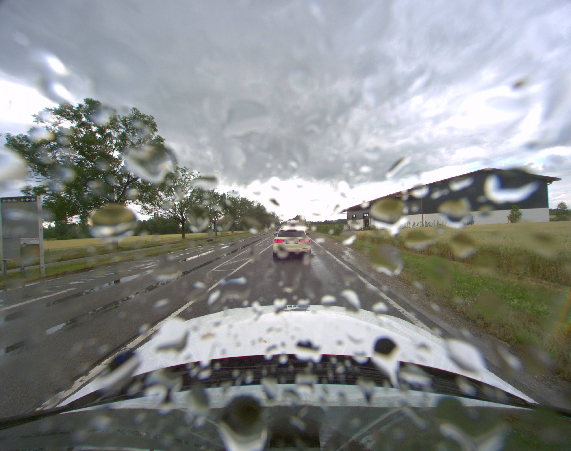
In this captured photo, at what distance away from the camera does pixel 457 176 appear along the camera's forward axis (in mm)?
37665

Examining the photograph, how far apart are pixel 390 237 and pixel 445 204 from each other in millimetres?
30899

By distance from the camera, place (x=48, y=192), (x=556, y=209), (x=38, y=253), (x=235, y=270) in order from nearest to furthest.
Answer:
(x=235, y=270)
(x=38, y=253)
(x=48, y=192)
(x=556, y=209)

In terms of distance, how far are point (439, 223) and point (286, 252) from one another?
34.1 metres

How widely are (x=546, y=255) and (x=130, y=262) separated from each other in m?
17.3

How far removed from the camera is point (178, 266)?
918 centimetres

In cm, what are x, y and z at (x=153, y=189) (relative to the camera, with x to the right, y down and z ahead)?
(-1501, -374, 2359)

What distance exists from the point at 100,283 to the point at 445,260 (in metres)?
13.3

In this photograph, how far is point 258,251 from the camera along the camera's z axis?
13029 mm

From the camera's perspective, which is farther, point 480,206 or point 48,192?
point 480,206

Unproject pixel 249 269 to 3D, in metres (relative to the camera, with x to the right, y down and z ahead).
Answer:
(-1.40, 1.56, 7.50)

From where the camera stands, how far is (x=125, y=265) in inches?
414

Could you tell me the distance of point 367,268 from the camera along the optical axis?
7.45 m

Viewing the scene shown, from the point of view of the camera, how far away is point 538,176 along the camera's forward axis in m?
37.9

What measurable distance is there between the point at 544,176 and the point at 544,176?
471 mm

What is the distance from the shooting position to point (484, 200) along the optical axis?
1517 inches

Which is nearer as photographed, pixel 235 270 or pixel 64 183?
pixel 235 270

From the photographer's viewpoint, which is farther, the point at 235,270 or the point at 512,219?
the point at 512,219

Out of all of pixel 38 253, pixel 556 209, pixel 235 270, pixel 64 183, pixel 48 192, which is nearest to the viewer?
pixel 235 270

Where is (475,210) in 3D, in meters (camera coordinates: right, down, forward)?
(33.70, -2.51, 38.61)

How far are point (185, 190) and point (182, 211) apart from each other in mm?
4379

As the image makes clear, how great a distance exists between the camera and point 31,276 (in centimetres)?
877

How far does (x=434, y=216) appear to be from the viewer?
38762mm
